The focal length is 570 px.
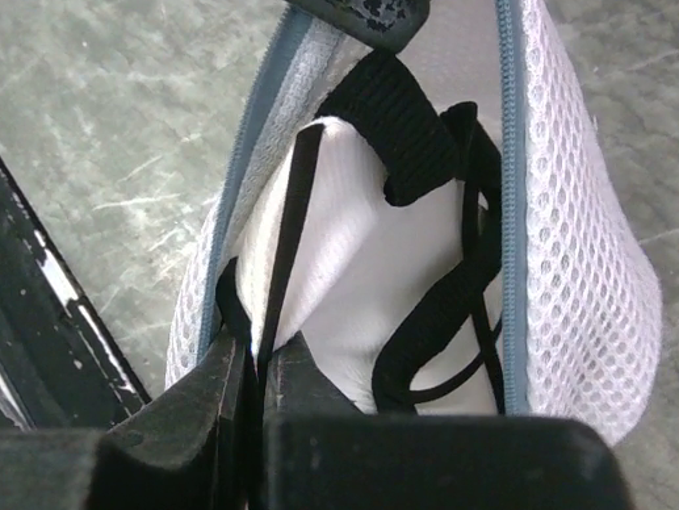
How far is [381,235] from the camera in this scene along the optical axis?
5.45 inches

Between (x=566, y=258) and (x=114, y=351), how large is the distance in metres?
0.239

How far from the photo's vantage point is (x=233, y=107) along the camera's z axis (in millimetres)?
293

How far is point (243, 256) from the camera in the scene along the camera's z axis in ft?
0.398

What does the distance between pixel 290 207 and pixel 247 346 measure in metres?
0.030

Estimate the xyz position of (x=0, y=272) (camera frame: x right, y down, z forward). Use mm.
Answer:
(-192, 10, 305)

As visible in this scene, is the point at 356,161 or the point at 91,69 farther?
the point at 91,69

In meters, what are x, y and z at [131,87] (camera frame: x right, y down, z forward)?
(-0.115, -0.093, 0.306)

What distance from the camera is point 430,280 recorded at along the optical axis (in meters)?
0.161

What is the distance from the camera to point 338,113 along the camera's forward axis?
0.123m

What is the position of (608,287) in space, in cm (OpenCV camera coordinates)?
(6.0, 0.7, 13.4)

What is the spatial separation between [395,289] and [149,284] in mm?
179

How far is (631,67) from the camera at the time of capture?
25.9cm

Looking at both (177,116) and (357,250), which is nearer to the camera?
(357,250)

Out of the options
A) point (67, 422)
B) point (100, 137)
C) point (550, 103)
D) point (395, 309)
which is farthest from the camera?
point (100, 137)

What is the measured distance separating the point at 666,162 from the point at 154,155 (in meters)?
0.241

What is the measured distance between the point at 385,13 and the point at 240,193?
46mm

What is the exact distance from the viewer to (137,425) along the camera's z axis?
7.7 cm

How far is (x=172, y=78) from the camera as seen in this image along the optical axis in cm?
30.2

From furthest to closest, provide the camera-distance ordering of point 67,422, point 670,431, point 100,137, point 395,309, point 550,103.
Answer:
1. point 100,137
2. point 67,422
3. point 670,431
4. point 395,309
5. point 550,103

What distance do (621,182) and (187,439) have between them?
235mm

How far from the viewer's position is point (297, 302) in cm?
11.9

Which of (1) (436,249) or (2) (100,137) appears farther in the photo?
(2) (100,137)
